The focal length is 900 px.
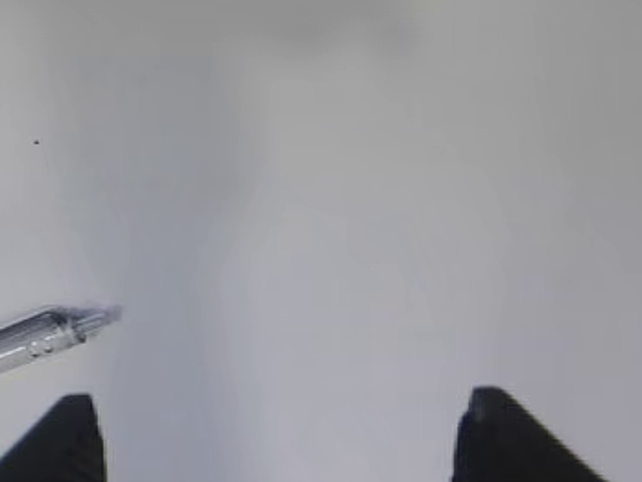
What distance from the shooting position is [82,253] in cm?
34.2

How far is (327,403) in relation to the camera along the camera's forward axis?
347 millimetres

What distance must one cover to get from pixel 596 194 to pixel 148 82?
175 millimetres

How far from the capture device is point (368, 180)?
0.34m

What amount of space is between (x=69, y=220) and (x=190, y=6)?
9.4 cm

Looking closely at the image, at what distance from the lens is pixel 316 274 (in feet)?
1.13

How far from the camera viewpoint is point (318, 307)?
0.35 meters

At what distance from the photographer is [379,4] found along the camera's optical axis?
34.2 centimetres

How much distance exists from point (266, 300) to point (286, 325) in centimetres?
1.3

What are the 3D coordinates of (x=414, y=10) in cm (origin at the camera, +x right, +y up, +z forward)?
(3.5, 8.7, 34.3)

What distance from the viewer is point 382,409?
13.72 inches

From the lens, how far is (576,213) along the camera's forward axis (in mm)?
347

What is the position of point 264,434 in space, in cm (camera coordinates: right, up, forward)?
(-2.2, -7.4, 34.7)

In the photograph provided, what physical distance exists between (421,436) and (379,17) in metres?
0.16

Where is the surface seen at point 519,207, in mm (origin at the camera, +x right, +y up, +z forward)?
(75, 13, 346)

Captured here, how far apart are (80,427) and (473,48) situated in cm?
27.1

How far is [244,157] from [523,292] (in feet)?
0.39

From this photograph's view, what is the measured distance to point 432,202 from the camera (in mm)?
345
